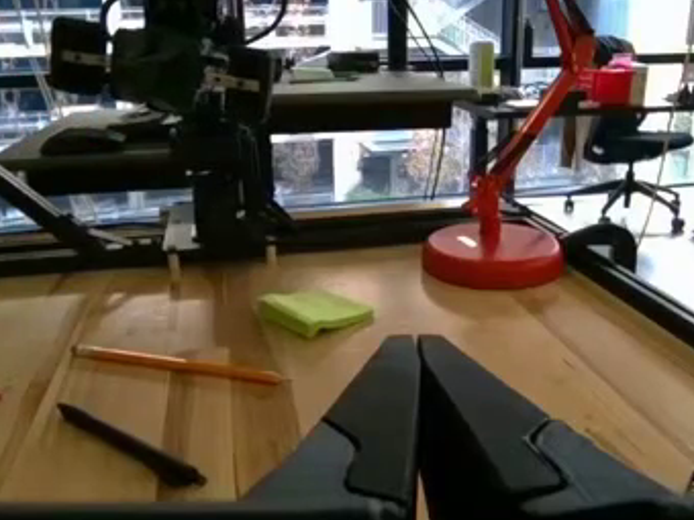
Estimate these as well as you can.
- Looking at this photo, what's the depth of pixel (111, 329)?
- In this image, the depth of pixel (111, 329) is roughly 0.583 m.
- Tell me the distance from the camera to pixel (394, 406).
- The estimated depth of pixel (394, 406) from the camera is 0.078 m.
- what's the gap in depth from pixel (113, 463) to pixel (272, 319)
- Measured from the camera, pixel (272, 319) sits behind pixel (113, 463) by 0.187 m.
- Quick one: pixel (11, 386) or pixel (339, 162), which is farther out from the camera?
- Between pixel (339, 162) and pixel (11, 386), the more distant from the lens is pixel (339, 162).
